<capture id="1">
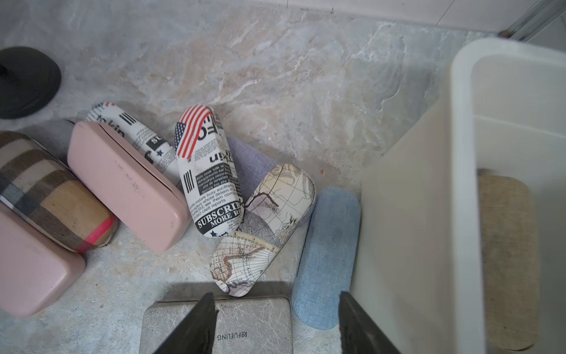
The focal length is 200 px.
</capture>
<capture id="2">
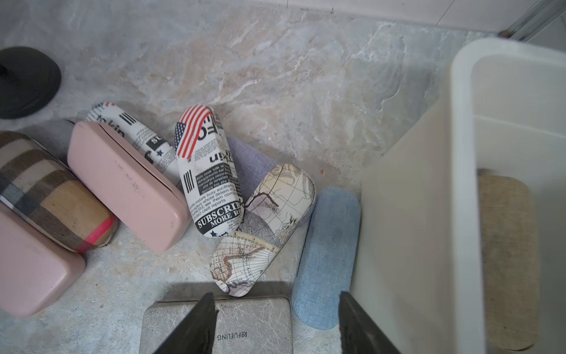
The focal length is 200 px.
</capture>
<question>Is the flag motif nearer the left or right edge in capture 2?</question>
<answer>Left.</answer>
